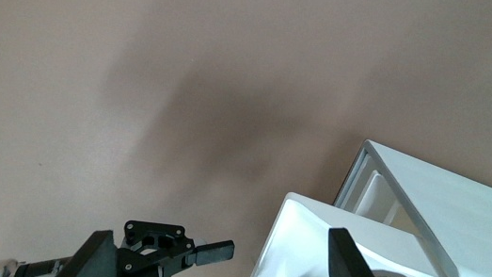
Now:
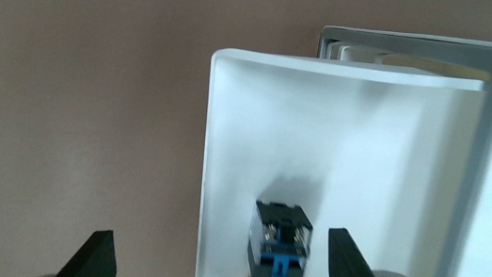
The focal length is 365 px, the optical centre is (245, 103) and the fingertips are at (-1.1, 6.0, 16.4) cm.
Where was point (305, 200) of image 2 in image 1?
out of view
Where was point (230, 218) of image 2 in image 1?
out of view
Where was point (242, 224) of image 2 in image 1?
out of view
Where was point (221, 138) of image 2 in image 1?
[277, 243]
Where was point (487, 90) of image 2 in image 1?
out of view
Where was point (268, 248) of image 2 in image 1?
out of view
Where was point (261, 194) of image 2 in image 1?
out of view
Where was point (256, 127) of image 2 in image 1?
[300, 242]
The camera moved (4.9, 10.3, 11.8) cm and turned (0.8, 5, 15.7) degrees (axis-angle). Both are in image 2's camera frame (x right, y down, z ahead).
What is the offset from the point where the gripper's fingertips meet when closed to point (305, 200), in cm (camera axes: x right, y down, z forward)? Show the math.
In image 1: out of view, so can't triangulate
Estimated depth ≈ 23.5 cm
Right of the camera = (x - centre x) · depth / focal length = (305 - 245) · 23.5 / 365 = 3.9 cm
Down from the camera = (y - centre y) · depth / focal length = (200 - 103) · 23.5 / 365 = 6.2 cm
From the fingertips = (right, down, depth) - fingertips = (3.9, 6.2, 23.5) - (-1.1, 6.0, 16.4) = (5.0, 0.2, 7.1) cm
Between the fingers? no
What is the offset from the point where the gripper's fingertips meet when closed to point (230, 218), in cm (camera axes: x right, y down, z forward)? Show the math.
In image 1: out of view, so can't triangulate
Estimated depth ≈ 22.7 cm
Right of the camera = (x - centre x) · depth / focal length = (230 - 245) · 22.7 / 365 = -0.9 cm
Down from the camera = (y - centre y) · depth / focal length = (218 - 103) · 22.7 / 365 = 7.2 cm
From the fingertips = (right, down, depth) - fingertips = (-0.9, 7.2, 22.7) - (-1.1, 6.0, 16.4) = (0.2, 1.2, 6.3) cm
Between the fingers? no
